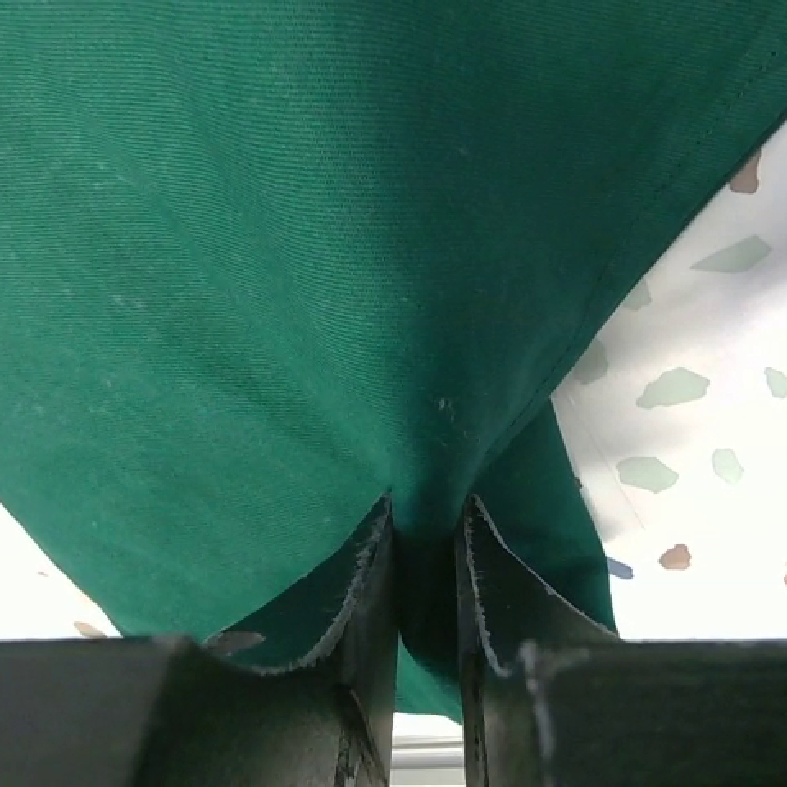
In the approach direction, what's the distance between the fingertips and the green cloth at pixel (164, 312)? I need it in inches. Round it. roughly 2in
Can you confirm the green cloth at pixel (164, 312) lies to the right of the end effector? no
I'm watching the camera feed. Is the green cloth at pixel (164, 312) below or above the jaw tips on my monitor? above
